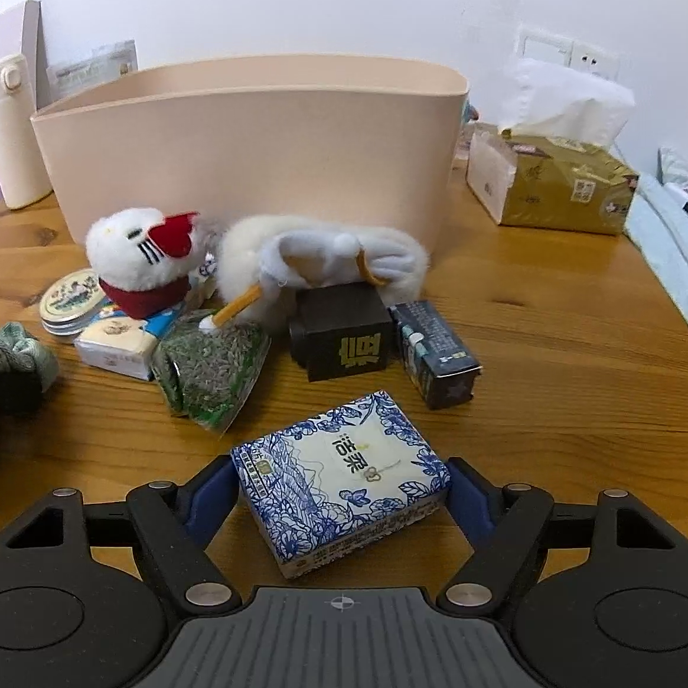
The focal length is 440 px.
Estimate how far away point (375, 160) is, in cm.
20.7
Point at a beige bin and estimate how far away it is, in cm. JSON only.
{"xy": [350, 139], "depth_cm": 19.9}
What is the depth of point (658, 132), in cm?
53.3
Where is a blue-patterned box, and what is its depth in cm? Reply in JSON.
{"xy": [327, 485], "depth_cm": 12.5}
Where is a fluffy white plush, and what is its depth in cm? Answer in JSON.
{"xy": [287, 253], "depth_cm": 18.1}
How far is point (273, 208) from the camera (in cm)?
23.5
